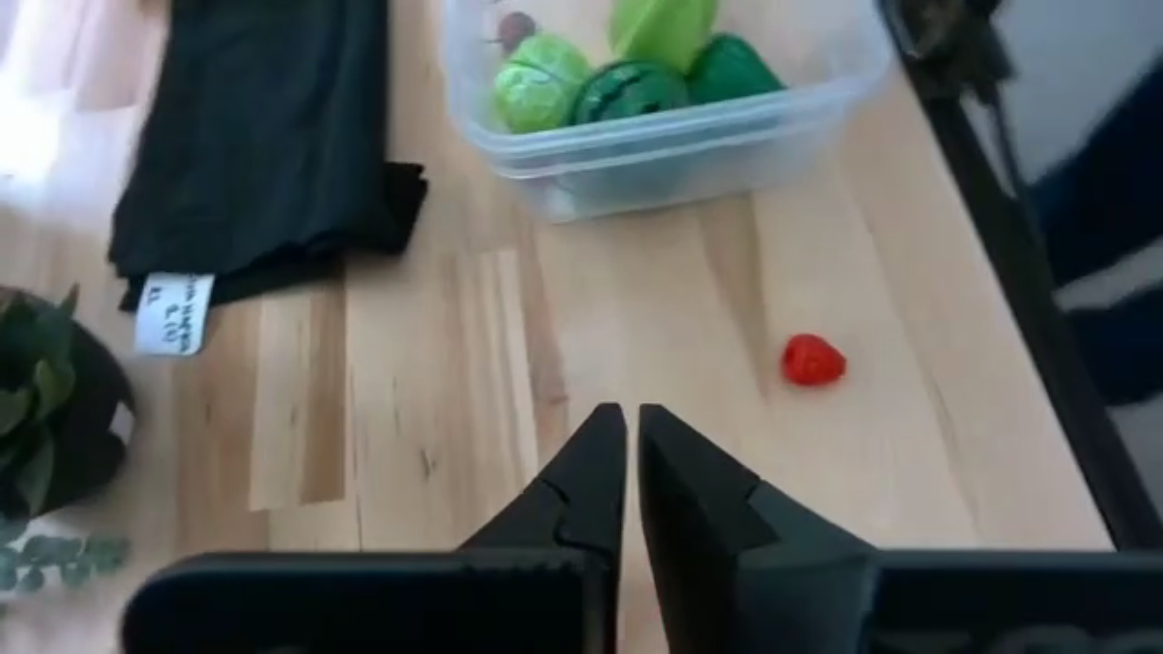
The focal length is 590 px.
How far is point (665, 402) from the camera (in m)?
0.273
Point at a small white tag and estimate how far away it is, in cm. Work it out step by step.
Pixel: (175, 293)
Opposite edges: (170, 355), (177, 276)
Apparent size = sqrt((177 - 170)^2 + (355 - 276)^2) = 79 px
True size ≈ 4.2 cm
Distance = focal length * true size / apparent size = 590 * 4.2 / 79 = 31.4 cm
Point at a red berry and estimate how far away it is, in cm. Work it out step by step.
Pixel: (813, 360)
Opposite edges: (782, 360), (845, 360)
Apparent size = 845 - 782 = 63 px
True size ≈ 2.7 cm
Distance = focal length * true size / apparent size = 590 * 2.7 / 63 = 25.3 cm
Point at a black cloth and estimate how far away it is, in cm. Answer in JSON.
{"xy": [264, 191], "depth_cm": 32.1}
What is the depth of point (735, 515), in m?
0.065
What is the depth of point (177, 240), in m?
0.308
